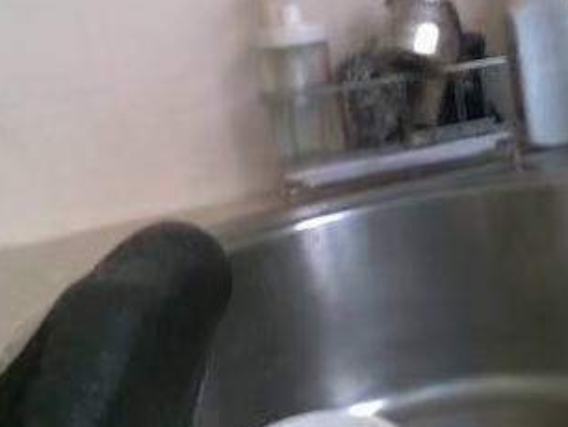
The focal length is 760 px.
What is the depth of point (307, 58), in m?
0.584
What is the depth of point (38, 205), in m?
0.613
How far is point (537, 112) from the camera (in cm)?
61.1
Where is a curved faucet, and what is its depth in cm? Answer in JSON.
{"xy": [418, 15], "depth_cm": 40.3}
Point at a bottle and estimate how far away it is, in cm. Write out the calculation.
Pixel: (296, 51)
Edge pixels: (262, 66), (329, 56)
Span in the image = √((329 − 262)² + (66 − 56)²) = 68 px
Physical span ≈ 5.2 cm
Distance from the camera = focal length × physical span ÷ span in the image = 760 × 5.2 ÷ 68 = 58.1 cm
